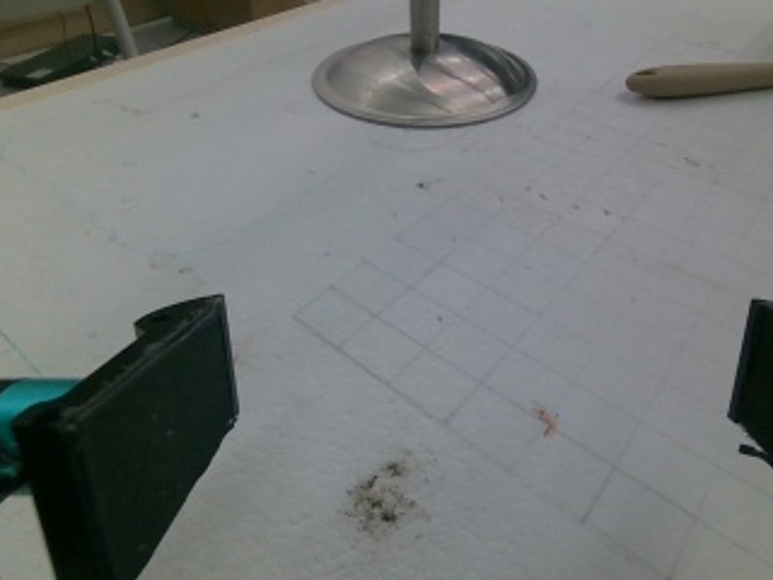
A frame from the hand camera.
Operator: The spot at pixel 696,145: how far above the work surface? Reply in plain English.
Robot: Its height is 0 mm.
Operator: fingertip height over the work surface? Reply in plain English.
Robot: The drop is 61 mm.
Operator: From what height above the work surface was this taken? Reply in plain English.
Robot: The camera is at 145 mm.
